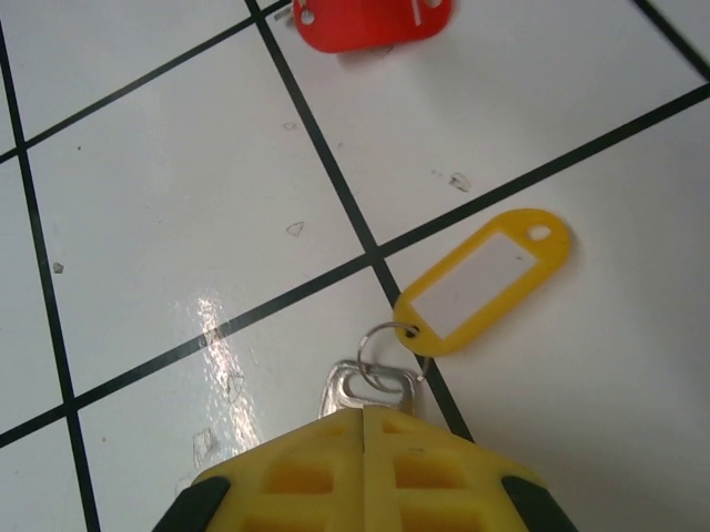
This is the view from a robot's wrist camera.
If a reach ended at the yellow tag at pixel (x=483, y=283) instead of the silvery key at pixel (x=342, y=388), which way must the arm go to fix it, left or right?
=> left
To stack the red tag at pixel (x=372, y=20) on top of the yellow tag at pixel (x=483, y=283), which way across the picture must the red tag at pixel (x=372, y=20) be moved, left or right?
=> right
With a gradient filter shading the lower part of the frame, which of the silvery key at pixel (x=342, y=388) or the yellow tag at pixel (x=483, y=283) receives heavier shading?
=> the silvery key
